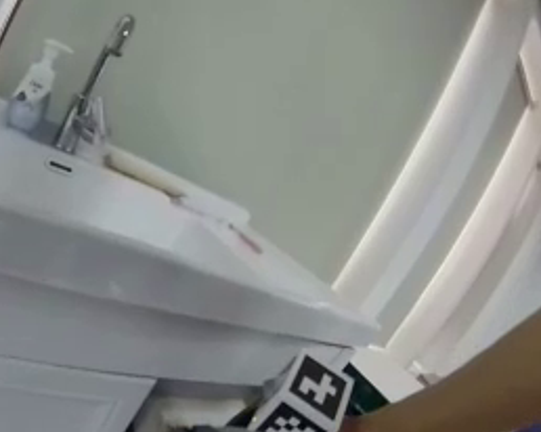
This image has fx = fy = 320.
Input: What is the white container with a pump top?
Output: A pump dispenser bottle
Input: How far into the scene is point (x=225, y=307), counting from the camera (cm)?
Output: 29.6 centimetres
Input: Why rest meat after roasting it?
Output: Resting helps the meat keep more of its juices when it is cut.
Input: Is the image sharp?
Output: No, the image is soft and somewhat blurry.
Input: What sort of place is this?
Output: It looks like a washing area with a white sink and cabinet against a plain wall.
